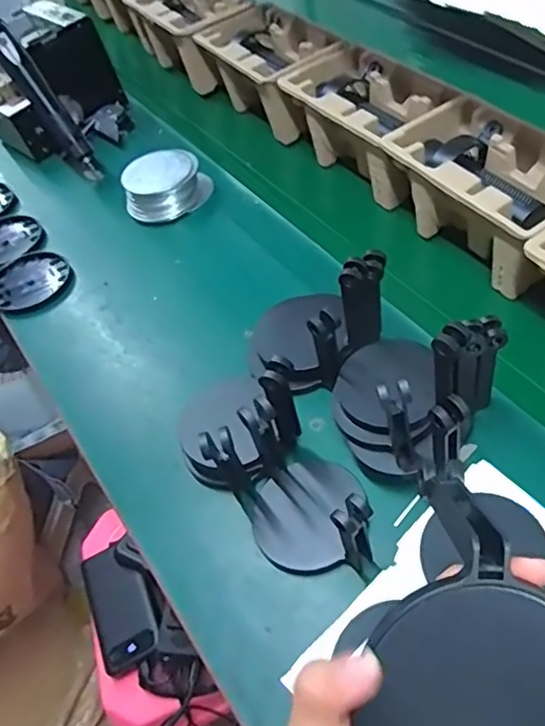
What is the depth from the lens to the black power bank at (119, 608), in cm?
73.1
